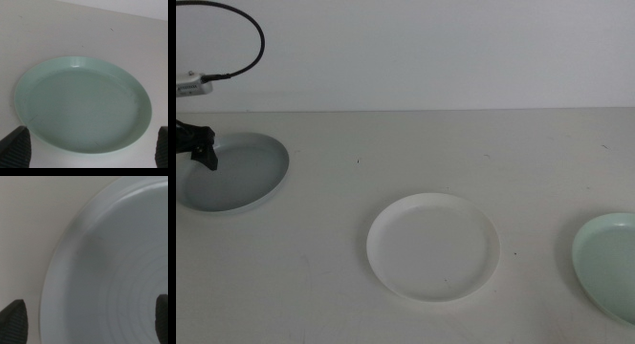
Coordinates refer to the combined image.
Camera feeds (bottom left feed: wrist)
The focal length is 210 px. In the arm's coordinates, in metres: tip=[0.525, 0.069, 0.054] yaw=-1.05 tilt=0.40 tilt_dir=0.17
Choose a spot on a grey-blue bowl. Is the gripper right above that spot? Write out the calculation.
Grey-blue bowl: at (136, 264)
Spot straight below the gripper: (85, 304)
Error right in the image ≈ 0.038 m
Error up in the image ≈ 0.026 m
Image right, in the arm's axes = (cos(yaw), sin(yaw)) = (cos(-1.05), sin(-1.05)) = (0.498, -0.867)
Image up, in the arm's axes = (-sin(yaw), cos(yaw)) = (0.867, 0.498)
Move = error right × image right + error up × image up = 0.038 × (0.498, -0.867) + 0.026 × (0.867, 0.498) = (0.041, -0.020) m
New position = tip + move = (0.525, 0.069) + (0.041, -0.020) = (0.566, 0.049) m
Distance to move = √(0.041² + (-0.020)²) = 0.046 m
Lined up (within 0.02 m)? 0.046 ≥ 0.02, so no
